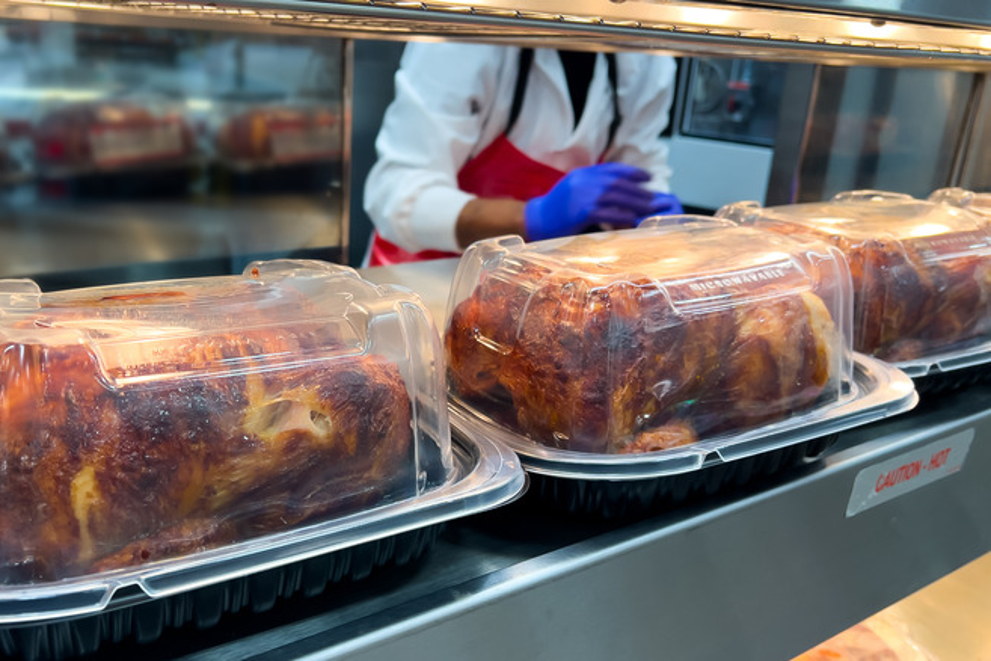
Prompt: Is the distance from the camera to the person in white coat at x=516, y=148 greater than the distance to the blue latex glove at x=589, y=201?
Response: yes

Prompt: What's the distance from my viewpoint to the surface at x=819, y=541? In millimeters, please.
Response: about 1009 mm

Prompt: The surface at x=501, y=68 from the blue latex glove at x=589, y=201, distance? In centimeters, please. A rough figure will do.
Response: about 38 cm

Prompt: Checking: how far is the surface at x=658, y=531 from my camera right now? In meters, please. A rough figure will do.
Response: about 0.91 m

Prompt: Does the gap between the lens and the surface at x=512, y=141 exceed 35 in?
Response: yes

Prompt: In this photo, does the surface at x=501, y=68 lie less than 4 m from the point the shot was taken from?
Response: yes

